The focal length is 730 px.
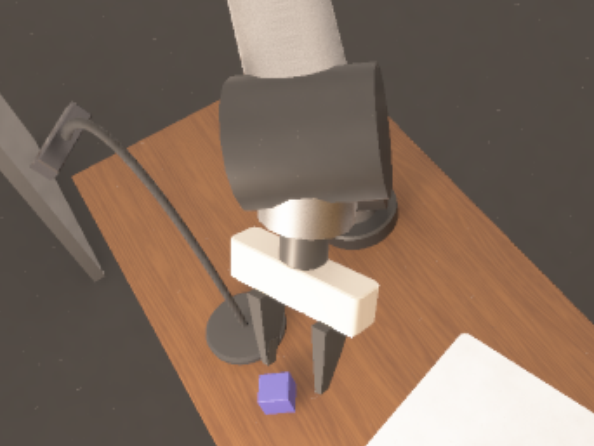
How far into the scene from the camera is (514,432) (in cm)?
94.5

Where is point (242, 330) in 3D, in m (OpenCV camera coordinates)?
(-0.083, 0.165, 1.131)

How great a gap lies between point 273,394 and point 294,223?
49.4 centimetres

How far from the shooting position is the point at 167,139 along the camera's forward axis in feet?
4.796

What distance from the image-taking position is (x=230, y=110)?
56.3 centimetres

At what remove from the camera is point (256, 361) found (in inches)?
43.53

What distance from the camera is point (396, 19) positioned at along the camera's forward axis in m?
2.667

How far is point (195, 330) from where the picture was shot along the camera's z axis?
117.3cm

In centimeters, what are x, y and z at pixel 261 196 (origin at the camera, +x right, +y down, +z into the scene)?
(-2.7, -1.9, 57.9)

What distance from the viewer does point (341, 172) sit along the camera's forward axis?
1.813 ft

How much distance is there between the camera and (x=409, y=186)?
1.257 metres
